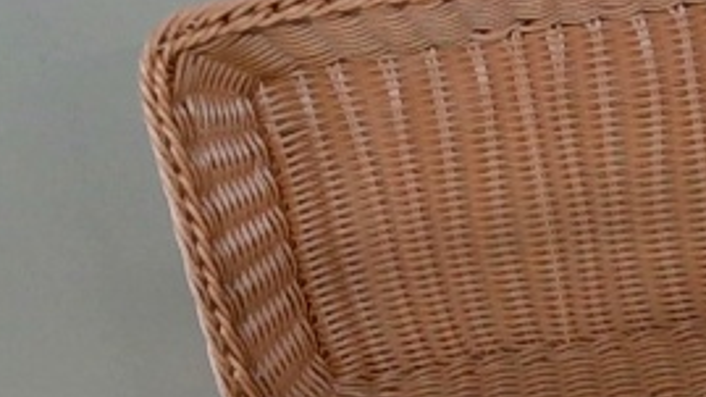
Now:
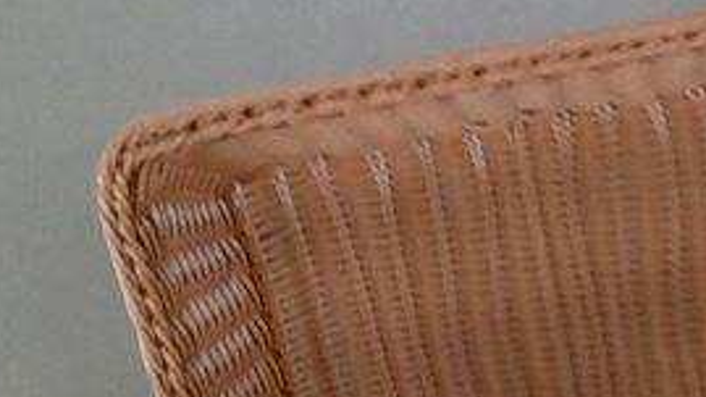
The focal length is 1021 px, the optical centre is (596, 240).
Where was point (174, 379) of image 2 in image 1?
[202, 252]
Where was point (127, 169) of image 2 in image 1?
[166, 57]
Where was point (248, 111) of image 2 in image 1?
[274, 6]
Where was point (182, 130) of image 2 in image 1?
[215, 21]
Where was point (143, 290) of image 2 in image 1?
[177, 168]
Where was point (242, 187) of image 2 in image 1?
[266, 87]
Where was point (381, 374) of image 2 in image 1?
[387, 264]
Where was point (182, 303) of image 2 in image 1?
[211, 186]
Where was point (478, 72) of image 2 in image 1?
out of view
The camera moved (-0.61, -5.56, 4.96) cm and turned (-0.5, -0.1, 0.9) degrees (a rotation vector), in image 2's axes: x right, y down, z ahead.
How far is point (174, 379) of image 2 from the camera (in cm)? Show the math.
Match in image 1: (202, 252)
Lens distortion: small
Corrected for the turn = (202, 252) rotated by (0.5, 0.1, -0.9) degrees = (204, 249)
Shift in y = 249 - 379 = -130 px
Pixels from centre = 249 - 240 = 9 px
Depth = (focal length × move down - pixels from centre × move ahead) / shift = (1021 × (-5.56) - 9 × 4.96) / (-130) = (-5676.76 - 44.64) / (-130) = -5721.4 / (-130) = 44.0 cm
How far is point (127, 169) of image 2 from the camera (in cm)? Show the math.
Match in image 1: (166, 57)
Lens distortion: small
Corrected for the turn = (166, 57) rotated by (0.5, 0.1, -0.9) degrees = (165, 55)
Shift in y = 55 - 169 = -114 px
Pixels from centre = 55 - 240 = -185 px
Depth = (focal length × move down - pixels from centre × move ahead) / shift = (1021 × (-5.56) - (-185) × 4.96) / (-114) = (-5676.76 - (-917.6)) / (-114) = -4759.16 / (-114) = 41.7 cm
